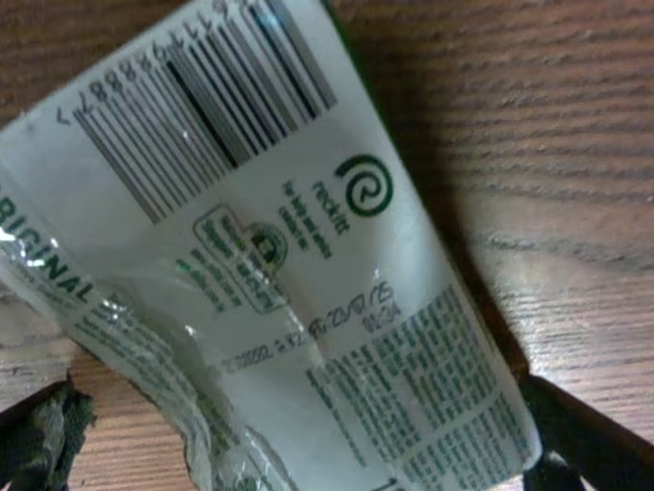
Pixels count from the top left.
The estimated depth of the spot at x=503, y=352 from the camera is 100mm.
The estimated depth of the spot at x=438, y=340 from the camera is 63mm.
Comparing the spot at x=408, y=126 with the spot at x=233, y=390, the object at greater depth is the spot at x=408, y=126.
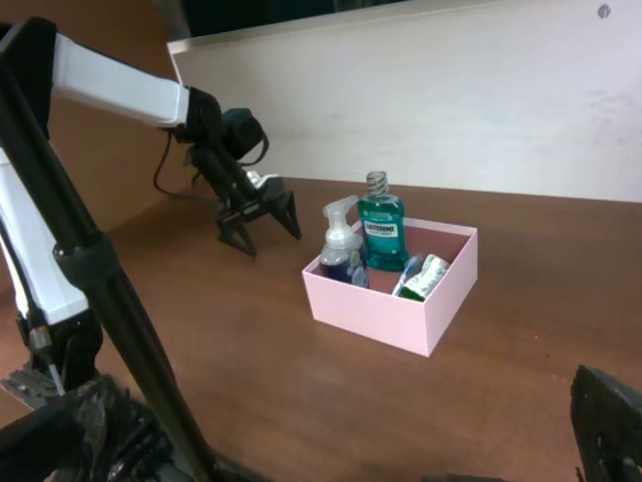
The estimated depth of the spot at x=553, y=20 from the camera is 725mm.
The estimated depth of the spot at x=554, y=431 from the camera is 445mm.
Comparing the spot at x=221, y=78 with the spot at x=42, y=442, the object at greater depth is the spot at x=221, y=78.
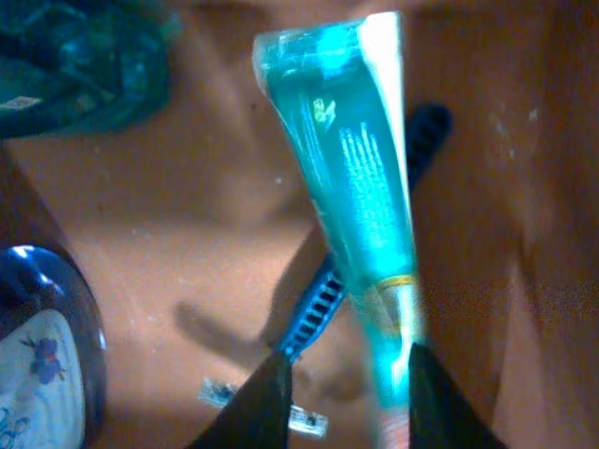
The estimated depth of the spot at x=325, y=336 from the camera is 142mm.
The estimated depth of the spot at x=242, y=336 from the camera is 148mm.
